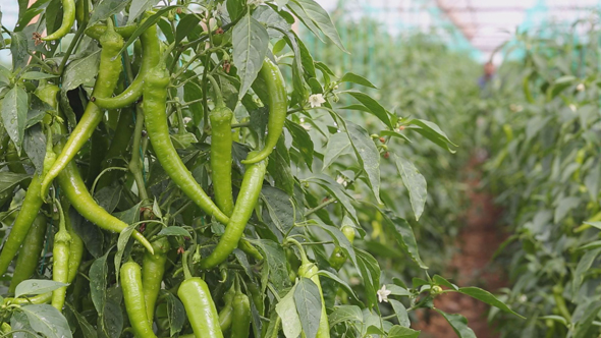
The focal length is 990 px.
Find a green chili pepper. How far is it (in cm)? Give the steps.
Position in the image: (92, 109)
Endpoints: (43, 196), (120, 36)
Span in pixels = sqrt((120 - 43)**2 + (196 - 36)**2) = 178 px
True span ~ 17.5 cm
Depth = focal length * true span / span in pixels = 990 * 17.5 / 178 = 97.3 cm
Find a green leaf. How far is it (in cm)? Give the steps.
Position in the image: (249, 50)
Endpoints: (240, 99), (250, 14)
Span in pixels = sqrt((250 - 240)**2 + (99 - 14)**2) = 86 px
True span ~ 7.5 cm
Depth = focal length * true span / span in pixels = 990 * 7.5 / 86 = 86.3 cm
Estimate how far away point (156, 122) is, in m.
0.939
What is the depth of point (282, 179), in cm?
102.7
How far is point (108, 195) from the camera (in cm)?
101.9
